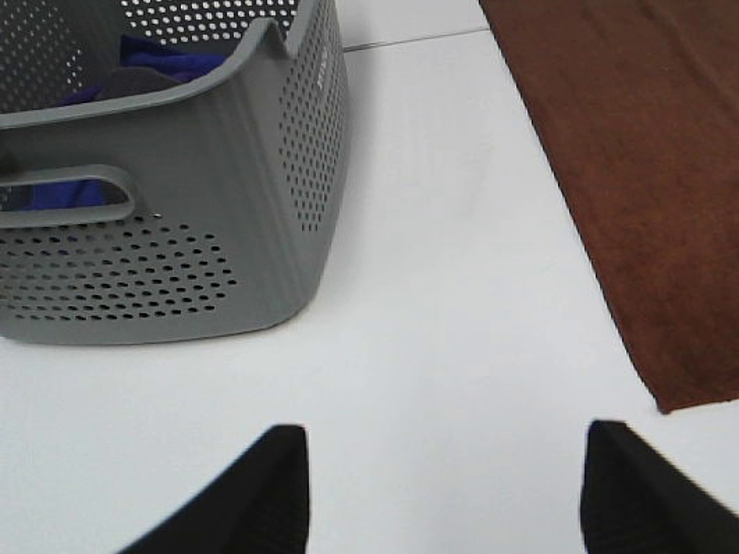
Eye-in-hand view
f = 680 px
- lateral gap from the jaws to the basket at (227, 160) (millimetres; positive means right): -108
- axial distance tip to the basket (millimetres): 257
